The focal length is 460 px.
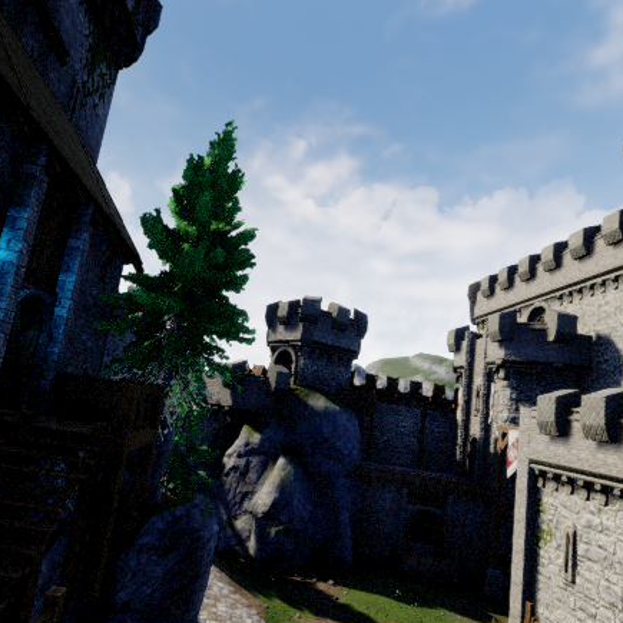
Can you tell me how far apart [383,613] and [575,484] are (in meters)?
10.6

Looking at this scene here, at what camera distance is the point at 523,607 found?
23381mm

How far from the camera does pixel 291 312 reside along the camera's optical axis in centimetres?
3723

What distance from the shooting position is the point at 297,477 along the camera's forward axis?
28.6 meters

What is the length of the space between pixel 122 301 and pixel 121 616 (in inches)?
340

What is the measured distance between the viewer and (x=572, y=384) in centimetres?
3138

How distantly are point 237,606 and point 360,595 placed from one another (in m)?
7.61

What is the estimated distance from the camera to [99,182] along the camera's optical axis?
1543 centimetres

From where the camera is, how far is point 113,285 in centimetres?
1636

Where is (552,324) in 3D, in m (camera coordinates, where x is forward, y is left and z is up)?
(31.33, -15.16, -0.86)

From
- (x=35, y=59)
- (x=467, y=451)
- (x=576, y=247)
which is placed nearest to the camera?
(x=35, y=59)

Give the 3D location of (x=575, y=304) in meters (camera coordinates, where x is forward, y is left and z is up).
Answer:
(33.80, -17.82, 0.45)

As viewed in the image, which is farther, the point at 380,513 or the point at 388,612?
the point at 380,513

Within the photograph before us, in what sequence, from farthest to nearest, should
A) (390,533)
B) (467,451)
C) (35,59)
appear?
(467,451)
(390,533)
(35,59)

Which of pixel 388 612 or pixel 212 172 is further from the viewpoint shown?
pixel 388 612

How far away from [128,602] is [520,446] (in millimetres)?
21547

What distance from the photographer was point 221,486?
29.2 meters

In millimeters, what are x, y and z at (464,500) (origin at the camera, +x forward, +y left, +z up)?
(31941, -10060, -12717)

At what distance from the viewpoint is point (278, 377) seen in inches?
1294

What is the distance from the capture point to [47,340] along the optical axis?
1111 centimetres

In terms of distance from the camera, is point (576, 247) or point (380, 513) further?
point (576, 247)

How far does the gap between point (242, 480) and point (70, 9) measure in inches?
1023

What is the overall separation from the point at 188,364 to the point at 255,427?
19366 millimetres
